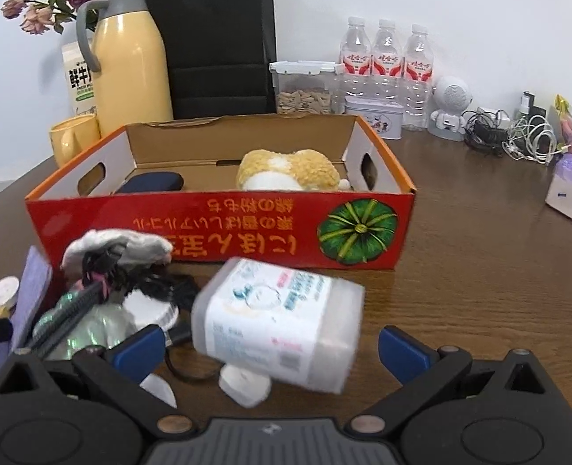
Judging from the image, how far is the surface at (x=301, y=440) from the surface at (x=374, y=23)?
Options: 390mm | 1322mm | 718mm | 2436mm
718mm
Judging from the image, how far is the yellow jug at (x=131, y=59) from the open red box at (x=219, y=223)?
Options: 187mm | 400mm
400mm
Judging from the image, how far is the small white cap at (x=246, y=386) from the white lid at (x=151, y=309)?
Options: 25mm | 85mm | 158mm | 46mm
85mm
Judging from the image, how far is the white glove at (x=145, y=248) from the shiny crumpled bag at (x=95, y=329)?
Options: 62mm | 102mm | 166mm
62mm
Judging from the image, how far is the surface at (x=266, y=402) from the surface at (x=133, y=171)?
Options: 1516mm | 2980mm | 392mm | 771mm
392mm
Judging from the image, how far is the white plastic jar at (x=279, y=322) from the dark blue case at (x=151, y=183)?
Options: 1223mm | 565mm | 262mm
262mm
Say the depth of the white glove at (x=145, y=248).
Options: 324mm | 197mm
197mm
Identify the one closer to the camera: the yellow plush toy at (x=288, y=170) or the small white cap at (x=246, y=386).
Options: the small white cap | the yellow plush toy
the small white cap
